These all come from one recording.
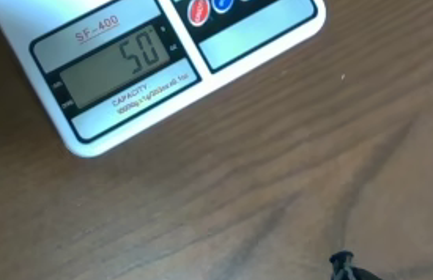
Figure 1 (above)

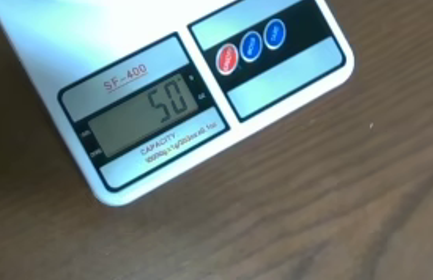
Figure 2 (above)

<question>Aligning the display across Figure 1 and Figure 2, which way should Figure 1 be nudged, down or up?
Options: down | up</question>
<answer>down</answer>
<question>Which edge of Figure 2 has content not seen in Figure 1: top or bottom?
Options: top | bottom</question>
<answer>top</answer>
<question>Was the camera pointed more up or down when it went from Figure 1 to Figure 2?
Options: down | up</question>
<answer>up</answer>
